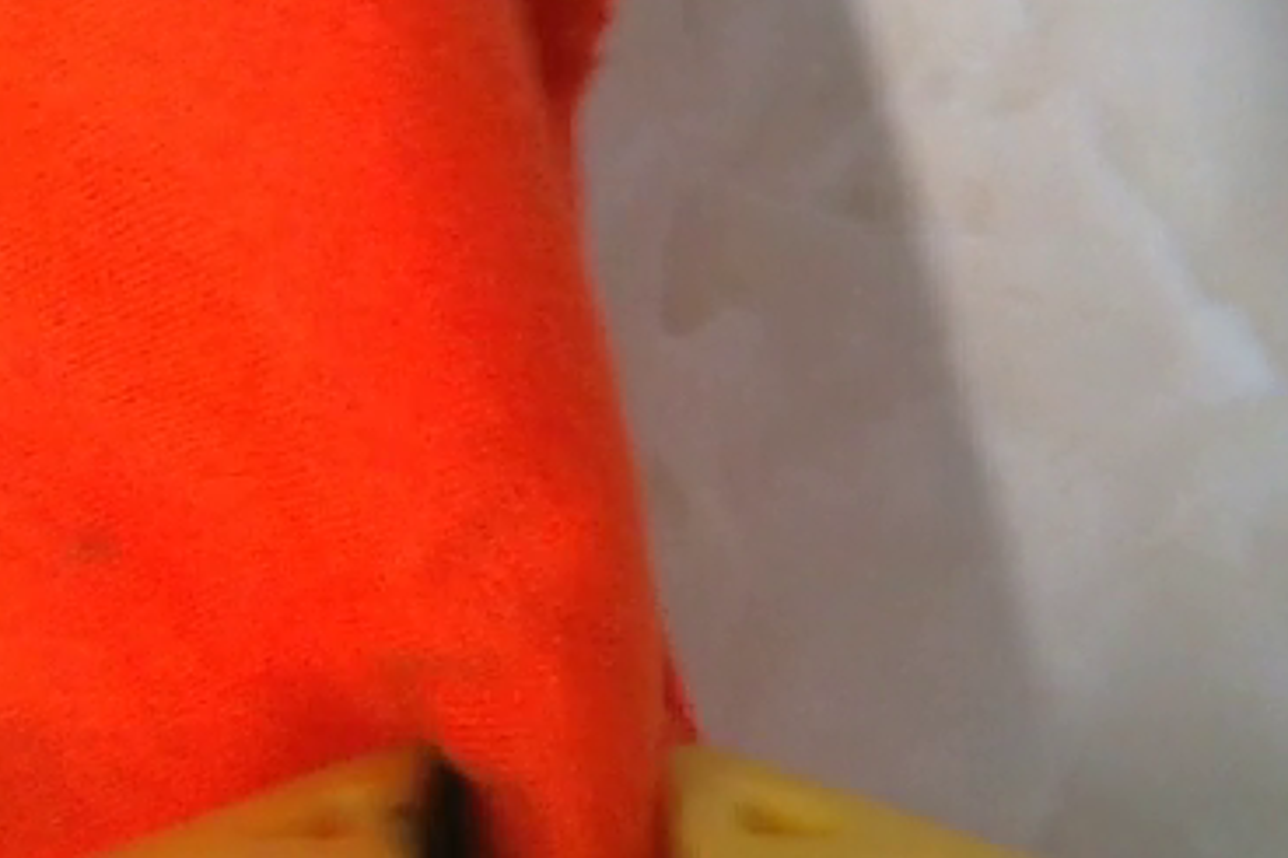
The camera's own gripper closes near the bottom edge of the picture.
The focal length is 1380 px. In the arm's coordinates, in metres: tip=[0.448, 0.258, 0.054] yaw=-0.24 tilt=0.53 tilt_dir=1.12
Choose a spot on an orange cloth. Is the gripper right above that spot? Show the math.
Orange cloth: at (19, 386)
Where the gripper would land: (552, 819)
Offset right in the picture ≈ -0.040 m
Offset up in the picture ≈ 0.029 m
Picture right, in the arm's axes = (cos(yaw), sin(yaw)) = (cos(-0.24), sin(-0.24)) = (0.971, -0.238)
Picture up, in the arm's axes = (-sin(yaw), cos(yaw)) = (0.238, 0.971)
Move = offset right × picture right + offset up × picture up = -0.040 × (0.971, -0.238) + 0.029 × (0.238, 0.971) = (-0.032, 0.038) m
Goal = tip + move = (0.448, 0.258) + (-0.032, 0.038) = (0.416, 0.296) m
Length of the move = √((-0.032)² + 0.038²) = 0.050 m
Lined up (within 0.02 m)? 0.050 ≥ 0.02, so no
